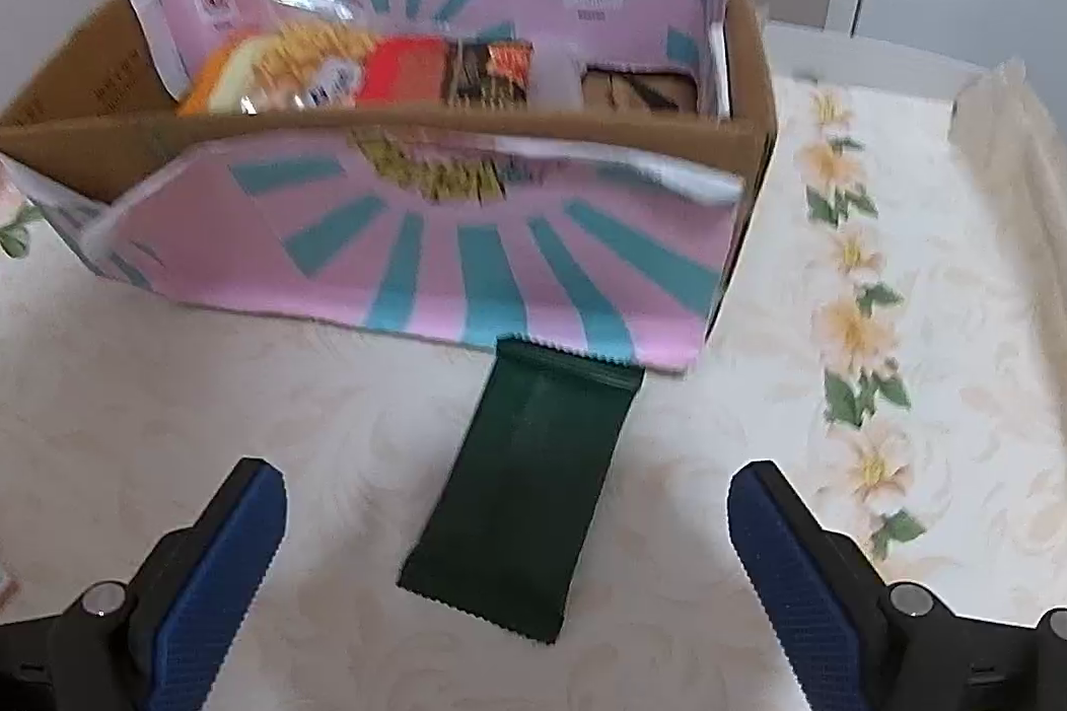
Estimate the camera's range to the pink box seen at (461, 261). A rough figure will do. -> 199 mm
tabletop visible? (yes/no) -> yes
Point to a dark green packet. -> (522, 484)
